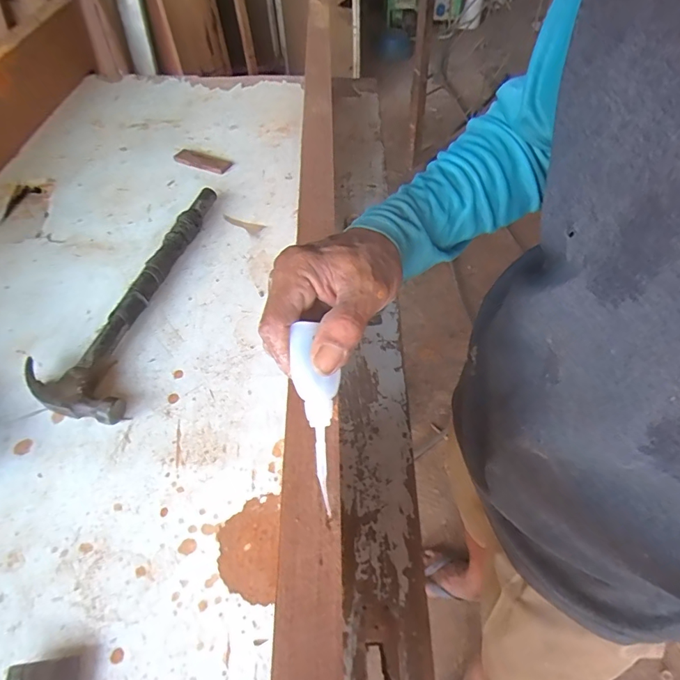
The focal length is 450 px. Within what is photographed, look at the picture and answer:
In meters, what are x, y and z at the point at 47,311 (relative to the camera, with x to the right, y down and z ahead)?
(-0.333, -0.032, 0.509)

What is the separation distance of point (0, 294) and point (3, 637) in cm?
37.3

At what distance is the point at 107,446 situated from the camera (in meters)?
0.41

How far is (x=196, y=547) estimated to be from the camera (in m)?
0.36

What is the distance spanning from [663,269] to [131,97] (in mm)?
851

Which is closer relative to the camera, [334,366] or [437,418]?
[334,366]

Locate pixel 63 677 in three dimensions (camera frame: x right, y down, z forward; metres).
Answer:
(-0.192, 0.234, 0.309)

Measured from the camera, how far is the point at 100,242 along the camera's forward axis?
0.58 meters

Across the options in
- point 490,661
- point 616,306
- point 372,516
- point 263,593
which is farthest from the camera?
point 490,661

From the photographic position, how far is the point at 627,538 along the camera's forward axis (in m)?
0.33

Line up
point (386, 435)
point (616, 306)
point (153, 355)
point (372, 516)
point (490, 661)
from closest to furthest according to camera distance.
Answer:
point (616, 306) → point (372, 516) → point (386, 435) → point (153, 355) → point (490, 661)

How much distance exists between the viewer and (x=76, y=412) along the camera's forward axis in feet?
1.37

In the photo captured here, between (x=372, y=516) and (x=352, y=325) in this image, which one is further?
(x=372, y=516)

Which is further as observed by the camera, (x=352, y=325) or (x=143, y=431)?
(x=143, y=431)

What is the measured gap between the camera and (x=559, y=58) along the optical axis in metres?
0.33

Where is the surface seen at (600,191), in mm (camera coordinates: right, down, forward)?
(150, -86, 258)

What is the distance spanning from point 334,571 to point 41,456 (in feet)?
1.03

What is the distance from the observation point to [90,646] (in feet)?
1.06

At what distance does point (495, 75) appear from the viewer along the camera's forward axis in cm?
207.7

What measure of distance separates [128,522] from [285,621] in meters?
0.20

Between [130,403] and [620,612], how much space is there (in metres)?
0.51

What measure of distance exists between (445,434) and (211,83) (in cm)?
104.6

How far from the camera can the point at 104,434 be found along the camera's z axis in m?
0.42
